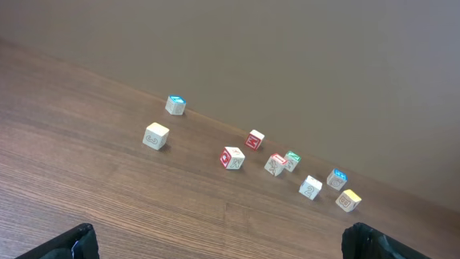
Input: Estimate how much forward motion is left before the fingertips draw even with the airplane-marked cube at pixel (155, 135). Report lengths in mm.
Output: About 316 mm.
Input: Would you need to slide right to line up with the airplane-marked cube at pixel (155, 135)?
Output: No.
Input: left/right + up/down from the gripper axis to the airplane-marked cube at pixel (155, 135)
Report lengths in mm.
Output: Left 112 mm, then down 99 mm.
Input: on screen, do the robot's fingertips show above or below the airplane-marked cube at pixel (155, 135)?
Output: Below.
